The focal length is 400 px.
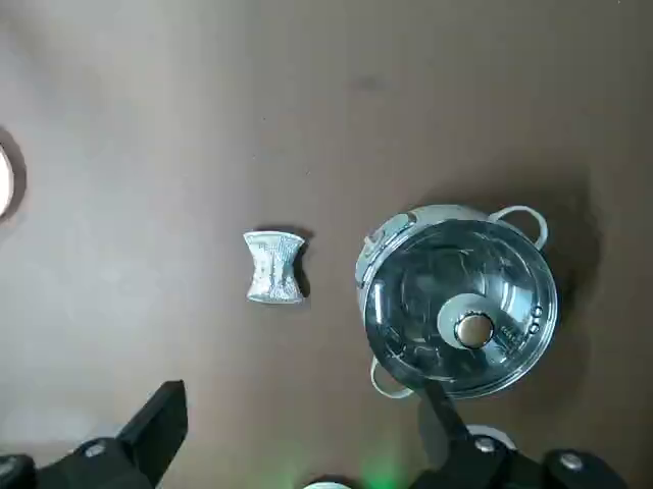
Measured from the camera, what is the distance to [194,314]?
65.9cm

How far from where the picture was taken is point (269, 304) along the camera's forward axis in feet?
2.127

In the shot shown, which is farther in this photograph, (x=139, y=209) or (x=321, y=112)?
(x=139, y=209)

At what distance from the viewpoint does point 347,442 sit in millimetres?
693

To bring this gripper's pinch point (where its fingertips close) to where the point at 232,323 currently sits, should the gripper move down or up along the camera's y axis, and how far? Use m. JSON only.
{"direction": "down", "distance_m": 0.074}

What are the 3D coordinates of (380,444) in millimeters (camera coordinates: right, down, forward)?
(92, 350, 691)

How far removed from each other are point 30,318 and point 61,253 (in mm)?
137

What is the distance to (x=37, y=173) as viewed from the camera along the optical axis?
62.4 centimetres

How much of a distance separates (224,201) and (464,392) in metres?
0.443

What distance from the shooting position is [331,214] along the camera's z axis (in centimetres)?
61.3

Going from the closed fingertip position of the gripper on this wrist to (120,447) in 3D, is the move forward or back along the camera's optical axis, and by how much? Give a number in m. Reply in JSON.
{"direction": "back", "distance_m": 0.058}

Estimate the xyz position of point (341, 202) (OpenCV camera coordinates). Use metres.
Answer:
(0.021, -0.068, 0.608)

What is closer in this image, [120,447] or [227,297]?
[120,447]

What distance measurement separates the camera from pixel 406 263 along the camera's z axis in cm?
58.5

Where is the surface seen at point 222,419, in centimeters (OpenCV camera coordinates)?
(-18.6, 30.7, 69.6)

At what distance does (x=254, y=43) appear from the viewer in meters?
0.569

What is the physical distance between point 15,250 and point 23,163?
0.146 m

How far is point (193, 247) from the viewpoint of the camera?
0.635 meters

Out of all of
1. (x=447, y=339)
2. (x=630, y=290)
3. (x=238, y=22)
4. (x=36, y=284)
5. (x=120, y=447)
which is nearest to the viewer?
(x=120, y=447)

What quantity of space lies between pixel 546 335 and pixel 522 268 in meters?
0.088

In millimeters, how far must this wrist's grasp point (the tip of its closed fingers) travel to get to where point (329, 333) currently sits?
506

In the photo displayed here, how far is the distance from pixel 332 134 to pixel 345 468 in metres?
0.577

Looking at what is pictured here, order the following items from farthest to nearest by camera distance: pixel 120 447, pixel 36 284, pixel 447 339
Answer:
pixel 36 284 > pixel 447 339 > pixel 120 447

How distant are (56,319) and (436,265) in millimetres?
641

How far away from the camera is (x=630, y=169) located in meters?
0.578

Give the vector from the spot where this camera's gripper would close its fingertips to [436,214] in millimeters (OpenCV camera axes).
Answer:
(149, -96, 358)
